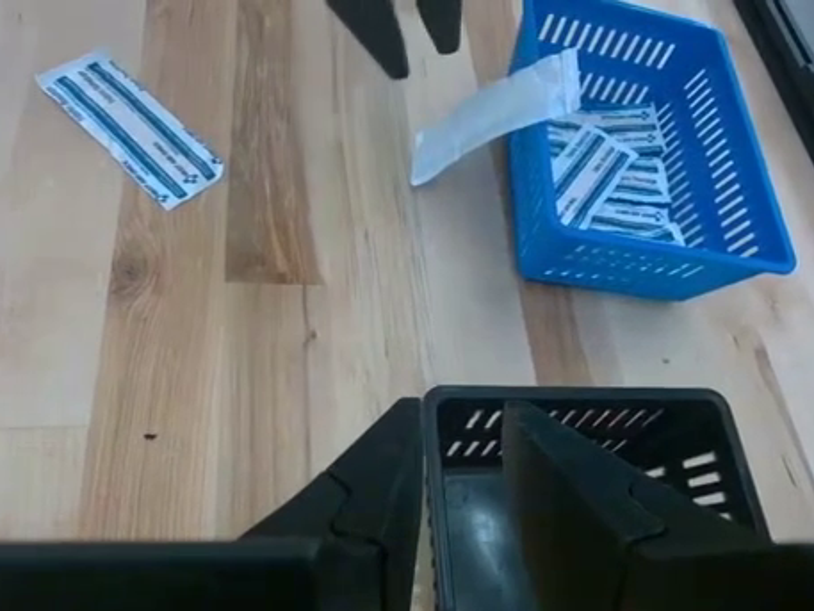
If only the right half of the picture were blacked out, would the white packet @ column 537, row 95 be mostly blacked out too?
A: yes B: no
-> A
A stop to keep the white packet @ column 537, row 95 from being dragged toward the gripper should go on which side of the white packet @ column 537, row 95, right or left, in the camera's view?
A: right B: left
-> B
